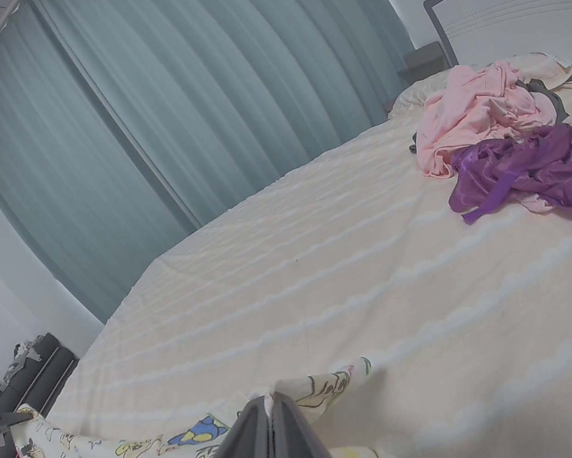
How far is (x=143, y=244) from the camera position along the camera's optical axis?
153.5cm

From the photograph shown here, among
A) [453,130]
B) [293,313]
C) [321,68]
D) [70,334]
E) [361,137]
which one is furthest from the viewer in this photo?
[70,334]

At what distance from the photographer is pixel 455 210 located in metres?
0.275

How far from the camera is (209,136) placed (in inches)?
51.90

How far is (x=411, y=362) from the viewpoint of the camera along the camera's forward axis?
0.155 metres

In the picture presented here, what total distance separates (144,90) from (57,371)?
7.035 feet

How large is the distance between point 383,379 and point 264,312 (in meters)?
0.193

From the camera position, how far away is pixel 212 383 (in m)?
0.237

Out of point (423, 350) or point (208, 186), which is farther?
point (208, 186)

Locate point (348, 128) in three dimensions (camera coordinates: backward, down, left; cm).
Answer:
(-134.6, -58.7, -36.3)

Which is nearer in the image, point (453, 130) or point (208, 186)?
point (453, 130)

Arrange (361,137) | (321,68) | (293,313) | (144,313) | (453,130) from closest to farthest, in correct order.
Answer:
1. (293,313)
2. (453,130)
3. (144,313)
4. (361,137)
5. (321,68)

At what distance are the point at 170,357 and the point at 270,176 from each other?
1211 mm

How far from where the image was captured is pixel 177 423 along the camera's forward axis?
0.199 meters

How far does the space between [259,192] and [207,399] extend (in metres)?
0.945

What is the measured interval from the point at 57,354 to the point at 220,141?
214.4 centimetres

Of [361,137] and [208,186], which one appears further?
[208,186]

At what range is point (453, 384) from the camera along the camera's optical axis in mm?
124

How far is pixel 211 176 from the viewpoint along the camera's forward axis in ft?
4.589

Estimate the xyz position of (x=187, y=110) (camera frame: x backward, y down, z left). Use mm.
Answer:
(-1254, -703, 547)

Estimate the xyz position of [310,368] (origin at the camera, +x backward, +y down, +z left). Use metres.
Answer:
(-0.197, 0.129, -0.026)

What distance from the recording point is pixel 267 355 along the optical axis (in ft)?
0.782

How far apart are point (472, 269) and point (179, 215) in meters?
1.553
